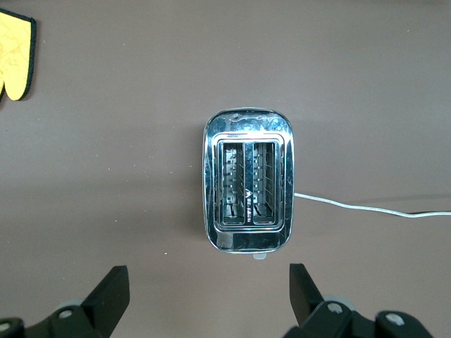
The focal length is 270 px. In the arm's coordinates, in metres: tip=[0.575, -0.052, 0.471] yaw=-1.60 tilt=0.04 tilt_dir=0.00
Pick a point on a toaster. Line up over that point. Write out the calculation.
Toaster: pixel (248, 191)
Where the gripper would land: (219, 192)
Offset right in the image ≈ 0.049 m
Offset up in the image ≈ 0.001 m
Image right, in the arm's axes = (cos(yaw), sin(yaw)) = (cos(-1.60), sin(-1.60)) = (-0.029, -1.000)
Image up, in the arm's axes = (-sin(yaw), cos(yaw)) = (1.000, -0.029)
Move = offset right × image right + offset up × image up = 0.049 × (-0.029, -1.000) + 0.001 × (1.000, -0.029) = (0.000, -0.049) m
Target = tip + move = (0.575, -0.052) + (0.000, -0.049) = (0.575, -0.101) m
Distance to move = √(0.000² + (-0.049)²) = 0.049 m
Already lined up (within 0.02 m)? 0.049 ≥ 0.02, so no
